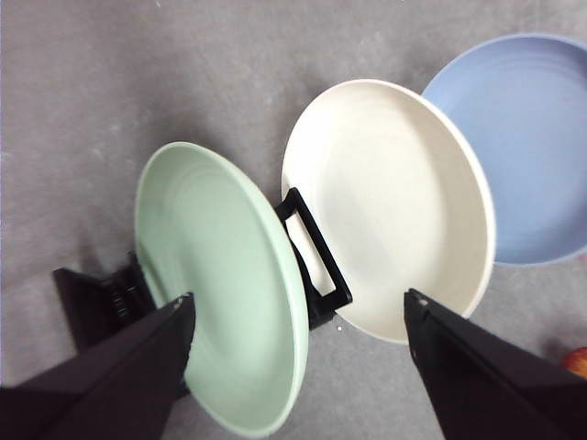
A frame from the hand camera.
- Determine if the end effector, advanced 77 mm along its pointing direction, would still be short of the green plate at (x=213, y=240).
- Yes
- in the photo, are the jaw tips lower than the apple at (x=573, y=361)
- No.
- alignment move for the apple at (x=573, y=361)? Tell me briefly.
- That's 263 mm to the right and 197 mm down.
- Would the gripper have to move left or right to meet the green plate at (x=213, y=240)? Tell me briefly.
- For the green plate at (x=213, y=240), it's left.
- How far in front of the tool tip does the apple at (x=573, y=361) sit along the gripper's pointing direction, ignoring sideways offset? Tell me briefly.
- Approx. 214 mm.
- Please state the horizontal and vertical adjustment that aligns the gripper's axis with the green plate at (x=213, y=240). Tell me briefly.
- You'd move 64 mm to the left and 50 mm down.
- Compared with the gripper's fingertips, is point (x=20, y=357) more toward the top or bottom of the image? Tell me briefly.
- Point (x=20, y=357) is nearer the bottom of the image than the gripper's fingertips.
